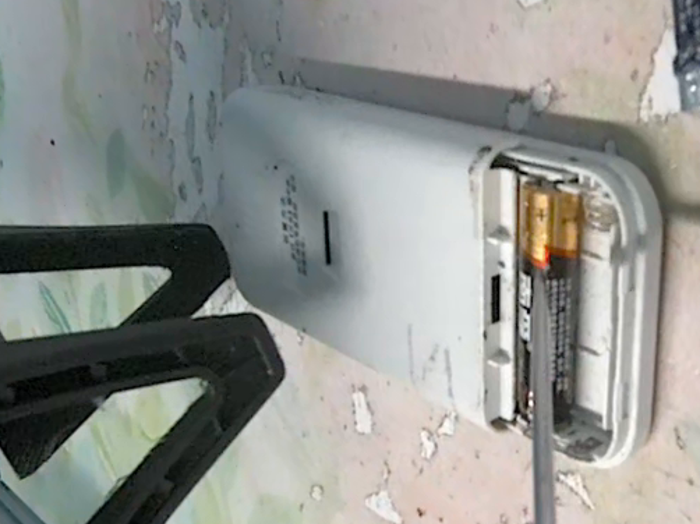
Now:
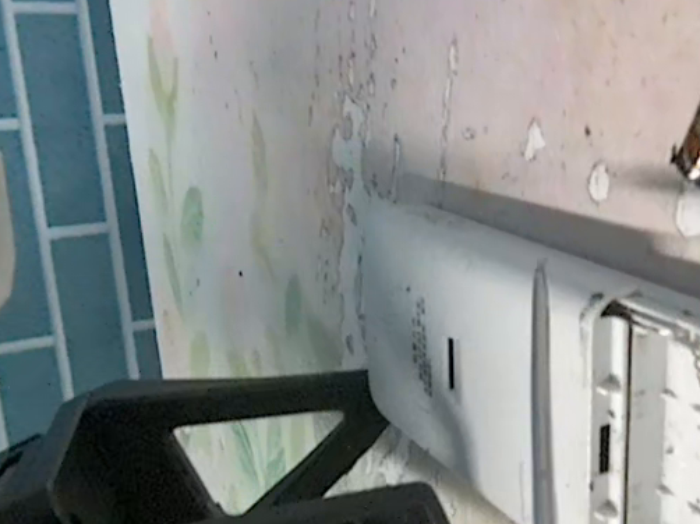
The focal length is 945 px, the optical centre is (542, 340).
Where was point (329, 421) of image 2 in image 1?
[159, 276]
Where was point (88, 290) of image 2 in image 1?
out of view
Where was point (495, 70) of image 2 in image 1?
out of view
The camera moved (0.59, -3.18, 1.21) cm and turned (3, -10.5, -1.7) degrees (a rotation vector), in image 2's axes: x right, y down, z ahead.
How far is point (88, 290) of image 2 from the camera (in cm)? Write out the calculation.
In image 1: out of view, so can't triangulate
Estimated depth ≈ 60.8 cm
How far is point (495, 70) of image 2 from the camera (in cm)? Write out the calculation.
In image 1: out of view, so can't triangulate
Estimated depth ≈ 20.7 cm
